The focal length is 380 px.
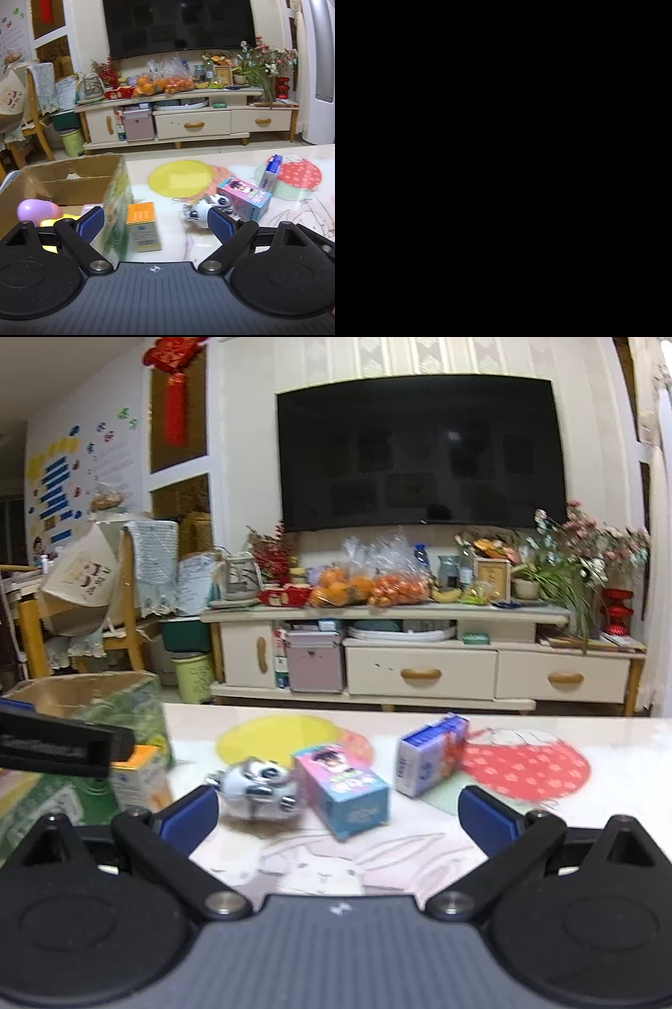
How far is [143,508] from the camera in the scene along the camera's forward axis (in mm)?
1668

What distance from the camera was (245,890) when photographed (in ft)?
0.678

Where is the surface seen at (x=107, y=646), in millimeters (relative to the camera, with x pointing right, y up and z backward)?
(-962, 123, -1411)

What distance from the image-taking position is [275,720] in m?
0.449

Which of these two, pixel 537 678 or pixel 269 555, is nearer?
pixel 537 678

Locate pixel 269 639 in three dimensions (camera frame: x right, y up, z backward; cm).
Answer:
(-23.9, 12.4, -138.5)

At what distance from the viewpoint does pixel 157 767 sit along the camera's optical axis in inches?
10.36

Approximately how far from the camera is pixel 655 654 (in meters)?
0.983

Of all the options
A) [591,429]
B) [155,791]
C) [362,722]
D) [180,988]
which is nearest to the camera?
[180,988]

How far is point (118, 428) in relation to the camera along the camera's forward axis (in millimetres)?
1572

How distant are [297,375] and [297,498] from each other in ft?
2.033

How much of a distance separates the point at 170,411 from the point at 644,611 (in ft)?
7.373

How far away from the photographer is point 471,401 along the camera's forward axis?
114.0cm

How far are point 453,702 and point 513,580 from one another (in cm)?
49.5

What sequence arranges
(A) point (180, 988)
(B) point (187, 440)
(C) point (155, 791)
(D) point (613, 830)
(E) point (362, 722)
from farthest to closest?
(B) point (187, 440) > (E) point (362, 722) > (C) point (155, 791) > (D) point (613, 830) > (A) point (180, 988)

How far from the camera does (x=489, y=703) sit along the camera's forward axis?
1.220 metres

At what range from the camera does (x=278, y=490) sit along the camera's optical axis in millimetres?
1478

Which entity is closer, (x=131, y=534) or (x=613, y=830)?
(x=613, y=830)

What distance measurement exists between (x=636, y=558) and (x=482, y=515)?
60.5 centimetres

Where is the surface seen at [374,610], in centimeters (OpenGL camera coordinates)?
(12.3, 20.3, -123.7)

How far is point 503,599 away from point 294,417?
1092 mm

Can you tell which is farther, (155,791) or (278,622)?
(278,622)

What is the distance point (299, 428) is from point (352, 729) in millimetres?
1417
